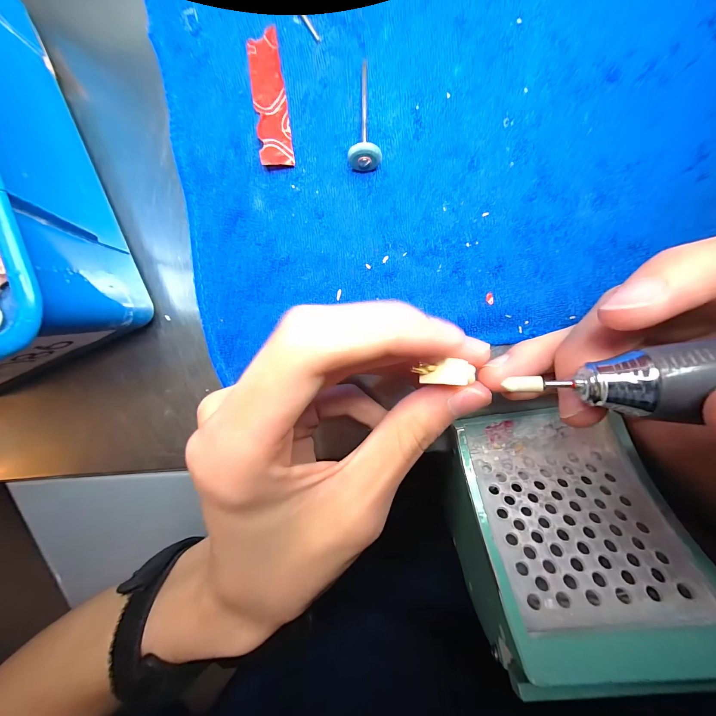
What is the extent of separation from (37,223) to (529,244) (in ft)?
0.64

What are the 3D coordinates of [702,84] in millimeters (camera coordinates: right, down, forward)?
(149, -118, 130)

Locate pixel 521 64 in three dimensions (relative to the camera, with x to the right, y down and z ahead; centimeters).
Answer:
(7.3, -13.1, 13.4)

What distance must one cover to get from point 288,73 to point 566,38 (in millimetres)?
124

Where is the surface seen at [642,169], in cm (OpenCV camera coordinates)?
(12.7, -8.4, 13.4)

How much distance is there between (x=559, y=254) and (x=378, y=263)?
0.278ft

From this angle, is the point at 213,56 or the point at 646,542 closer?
the point at 646,542

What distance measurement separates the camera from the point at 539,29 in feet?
0.43

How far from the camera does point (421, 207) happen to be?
0.14 meters

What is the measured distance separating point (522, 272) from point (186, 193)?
0.550 feet

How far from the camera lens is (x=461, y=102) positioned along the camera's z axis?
13.6 cm

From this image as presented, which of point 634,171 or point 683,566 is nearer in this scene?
point 683,566

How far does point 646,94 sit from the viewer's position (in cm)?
13.2

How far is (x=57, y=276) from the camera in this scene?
0.342 ft

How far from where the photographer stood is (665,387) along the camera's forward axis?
75mm

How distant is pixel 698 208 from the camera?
13.4cm

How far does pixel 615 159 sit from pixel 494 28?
7.9cm

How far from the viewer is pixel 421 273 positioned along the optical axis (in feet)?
0.48

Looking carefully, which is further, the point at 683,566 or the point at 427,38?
the point at 427,38

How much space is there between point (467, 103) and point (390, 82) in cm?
3.7

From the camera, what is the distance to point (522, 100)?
0.14 m
